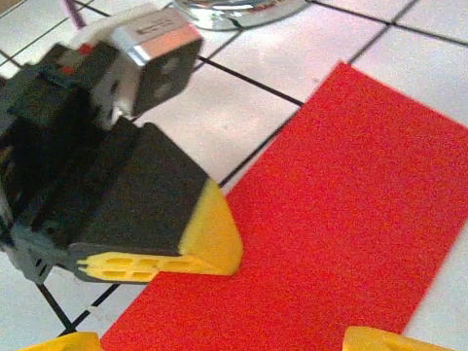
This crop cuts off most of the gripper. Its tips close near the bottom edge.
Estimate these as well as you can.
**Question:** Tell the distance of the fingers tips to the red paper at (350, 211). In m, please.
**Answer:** 0.11

